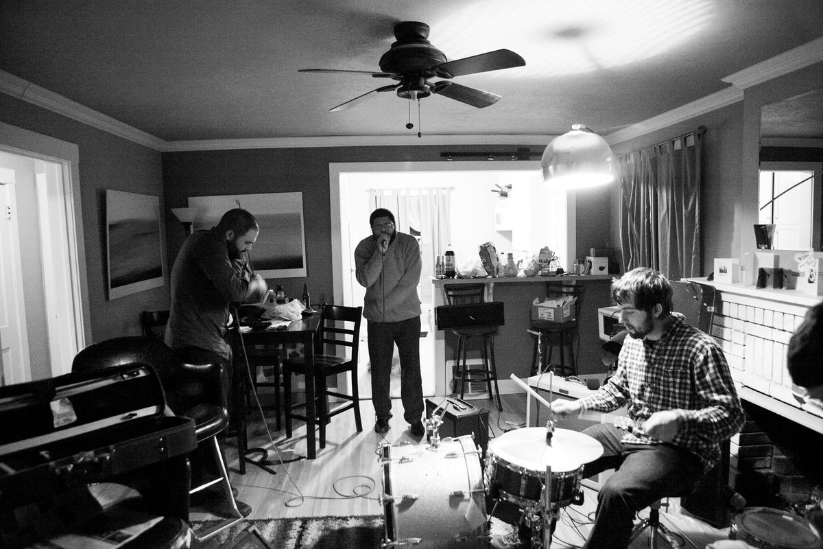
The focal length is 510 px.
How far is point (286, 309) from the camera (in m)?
3.514
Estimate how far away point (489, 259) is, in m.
4.664
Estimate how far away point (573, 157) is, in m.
2.188
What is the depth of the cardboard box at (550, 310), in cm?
458.6
